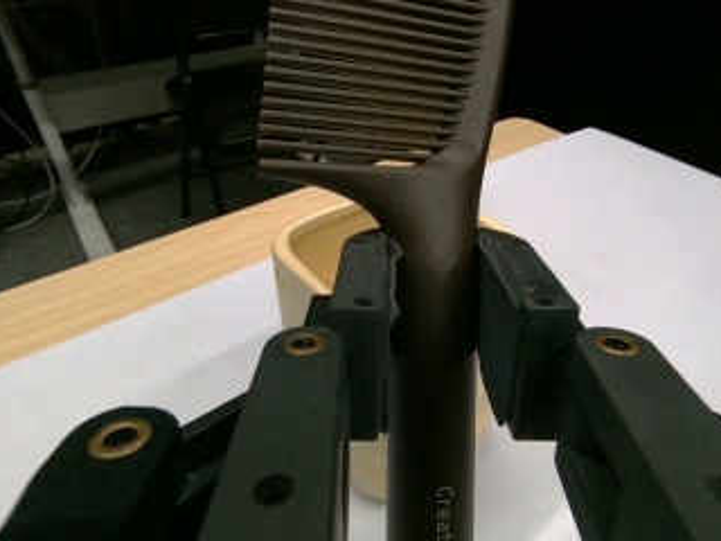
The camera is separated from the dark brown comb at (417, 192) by 9.8 centimetres.
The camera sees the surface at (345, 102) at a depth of 10.0 centimetres.
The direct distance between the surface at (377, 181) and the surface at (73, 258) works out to 147.2 centimetres.
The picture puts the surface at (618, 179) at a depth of 44.4 centimetres.
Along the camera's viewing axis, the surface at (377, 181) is 9.9 centimetres out.
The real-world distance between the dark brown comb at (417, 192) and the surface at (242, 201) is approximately 149.5 centimetres.
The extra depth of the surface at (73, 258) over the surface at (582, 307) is 104.3 centimetres.
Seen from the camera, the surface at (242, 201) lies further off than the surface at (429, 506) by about 143.2 centimetres.
